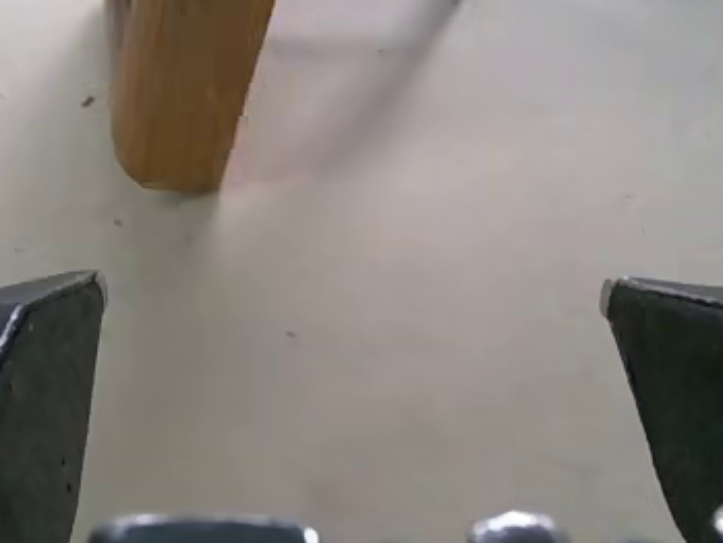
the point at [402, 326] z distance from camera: 16.5 centimetres
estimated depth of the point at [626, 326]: 10.3 centimetres
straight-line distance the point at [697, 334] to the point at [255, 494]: 8.0 centimetres
